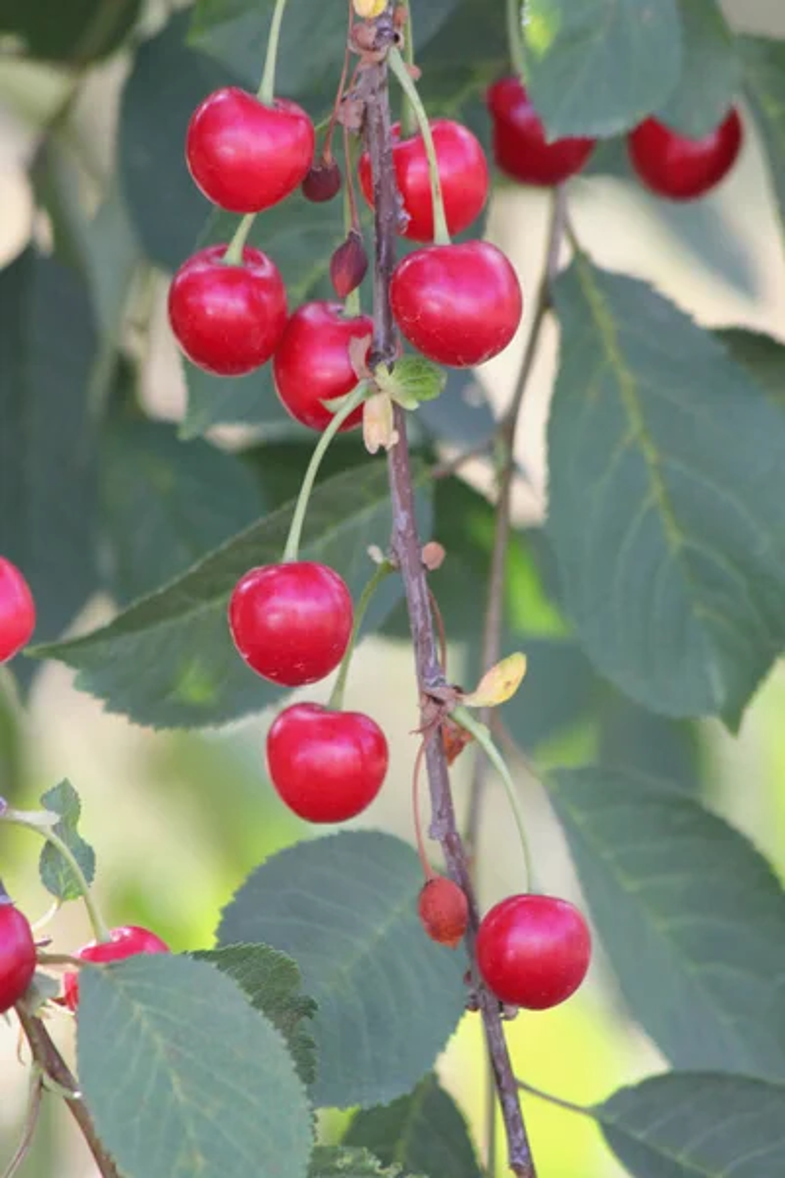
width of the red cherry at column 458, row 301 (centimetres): 2
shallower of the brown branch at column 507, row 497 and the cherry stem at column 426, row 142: cherry stem
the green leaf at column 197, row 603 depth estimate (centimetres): 50
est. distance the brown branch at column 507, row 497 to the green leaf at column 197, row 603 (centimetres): 9
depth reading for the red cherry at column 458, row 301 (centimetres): 41
